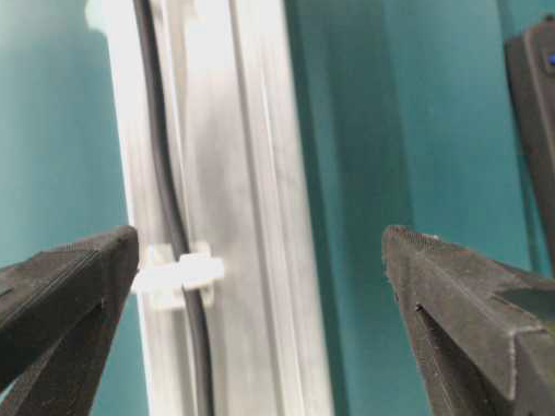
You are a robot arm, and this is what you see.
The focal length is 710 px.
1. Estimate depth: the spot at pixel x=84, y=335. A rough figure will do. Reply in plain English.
Relative to the camera, the spot at pixel x=84, y=335 sits at a depth of 13cm.
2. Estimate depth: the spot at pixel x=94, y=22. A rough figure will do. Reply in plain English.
Relative to the camera, the spot at pixel x=94, y=22 sits at a depth of 26cm.
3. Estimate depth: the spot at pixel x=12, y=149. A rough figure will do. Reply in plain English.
Relative to the camera, the spot at pixel x=12, y=149 sits at a depth of 25cm.
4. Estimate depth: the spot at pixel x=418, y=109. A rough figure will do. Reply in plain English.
Relative to the camera, the spot at pixel x=418, y=109 sits at a depth of 27cm.
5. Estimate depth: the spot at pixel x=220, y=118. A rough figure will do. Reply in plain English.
Relative to the camera, the spot at pixel x=220, y=118 sits at a depth of 24cm.
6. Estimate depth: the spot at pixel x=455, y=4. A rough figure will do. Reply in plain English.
Relative to the camera, the spot at pixel x=455, y=4 sits at a depth of 28cm.
